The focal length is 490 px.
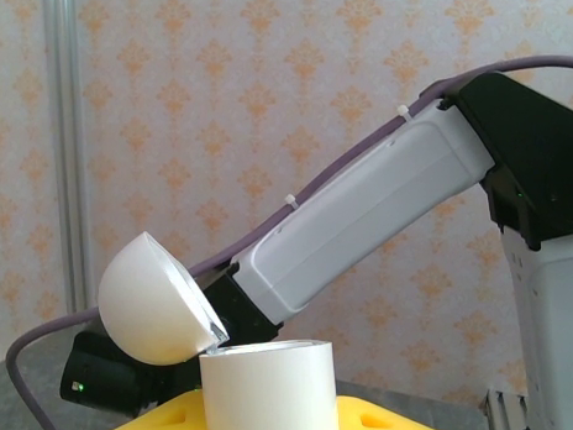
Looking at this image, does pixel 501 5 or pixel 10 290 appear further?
pixel 10 290

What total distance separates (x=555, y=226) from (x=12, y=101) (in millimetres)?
749

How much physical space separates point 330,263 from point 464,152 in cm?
10.9

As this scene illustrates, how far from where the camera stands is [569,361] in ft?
1.115

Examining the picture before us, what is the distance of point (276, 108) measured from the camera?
736 mm

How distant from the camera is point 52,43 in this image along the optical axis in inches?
30.96

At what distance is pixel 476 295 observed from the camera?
0.702 metres

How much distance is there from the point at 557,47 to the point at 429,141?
1.434 feet

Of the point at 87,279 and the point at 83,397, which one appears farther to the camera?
the point at 87,279

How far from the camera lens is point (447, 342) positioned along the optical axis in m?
0.726

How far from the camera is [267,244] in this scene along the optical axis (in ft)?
1.076

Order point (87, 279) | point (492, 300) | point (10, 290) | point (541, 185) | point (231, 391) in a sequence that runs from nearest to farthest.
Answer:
point (231, 391), point (541, 185), point (492, 300), point (10, 290), point (87, 279)

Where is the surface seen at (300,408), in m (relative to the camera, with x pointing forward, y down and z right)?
(0.067, 0.027, 0.002)

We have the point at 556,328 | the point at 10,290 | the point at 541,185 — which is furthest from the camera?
the point at 10,290

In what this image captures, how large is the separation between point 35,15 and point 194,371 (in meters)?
0.688

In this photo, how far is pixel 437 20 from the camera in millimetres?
657

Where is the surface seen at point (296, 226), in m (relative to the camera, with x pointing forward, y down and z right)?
(0.322, 0.008, 0.007)

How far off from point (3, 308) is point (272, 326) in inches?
24.21

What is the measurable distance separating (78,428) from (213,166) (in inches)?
16.62

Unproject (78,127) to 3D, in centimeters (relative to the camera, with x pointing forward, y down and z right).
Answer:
(82.4, -14.8, -35.5)

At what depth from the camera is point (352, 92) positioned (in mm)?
702

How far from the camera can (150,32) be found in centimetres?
76.8
